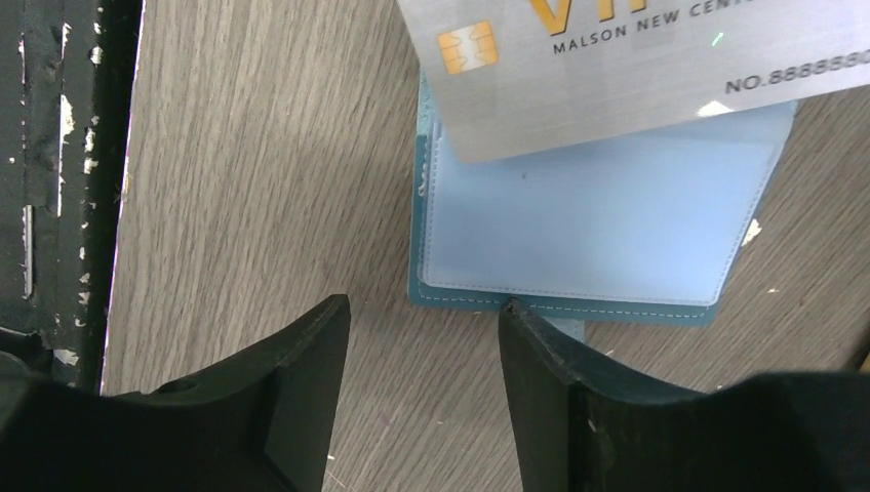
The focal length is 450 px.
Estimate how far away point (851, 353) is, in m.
0.163
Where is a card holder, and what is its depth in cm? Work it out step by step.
Location: (593, 228)
Opposite edges: (414, 191), (751, 216)
Apparent span = √((751 − 414)² + (216 − 191)²) = 338 px
Actual span ≈ 9.9 cm
Depth = focal length × actual span ÷ apparent span = 450 × 9.9 ÷ 338 = 13.2 cm
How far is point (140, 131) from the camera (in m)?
0.131
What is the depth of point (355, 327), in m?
0.162
